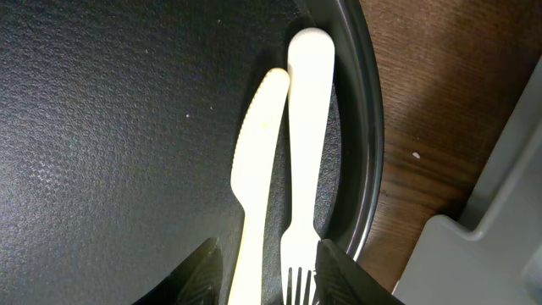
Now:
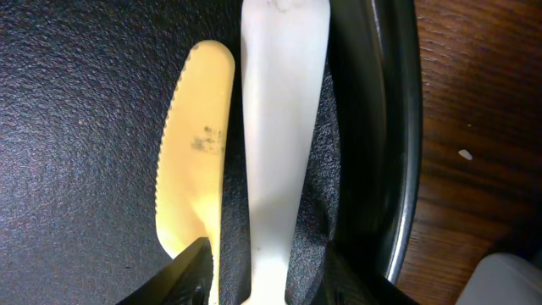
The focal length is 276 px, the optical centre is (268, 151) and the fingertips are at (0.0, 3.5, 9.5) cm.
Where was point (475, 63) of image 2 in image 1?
[420, 105]
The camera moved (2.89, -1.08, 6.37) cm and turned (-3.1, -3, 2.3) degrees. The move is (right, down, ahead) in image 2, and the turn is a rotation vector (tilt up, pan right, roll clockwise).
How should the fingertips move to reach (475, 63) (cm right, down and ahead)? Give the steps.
Same point in image 1: (420, 105)
Lens distortion: small
Without the rotation = (420, 105) rotated by (3.1, 3, -2.3) degrees = (439, 81)
Parallax in x = 439 - 475 = -36 px
Pixels from centre = 439 - 268 = 171 px
Depth = (focal length × move right - pixels from centre × move ahead) / parallax = (276 × 2.89 - 171 × 6.37) / (-36) = (797.64 - 1089.27) / (-36) = -291.63 / (-36) = 8.1 cm
Right of the camera = (x - centre x) × depth / focal length = (475 - 268) × 8.1 / 276 = 6.1 cm
Down from the camera = (y - centre y) × depth / focal length = (63 - 151) × 8.1 / 276 = -2.6 cm
From the fingertips = (right, down, depth) - fingertips = (6.1, -2.6, 8.1) - (0.0, 3.5, 9.5) = (6.1, -6.1, -1.4) cm
Would the fingertips close on that exact spot? no
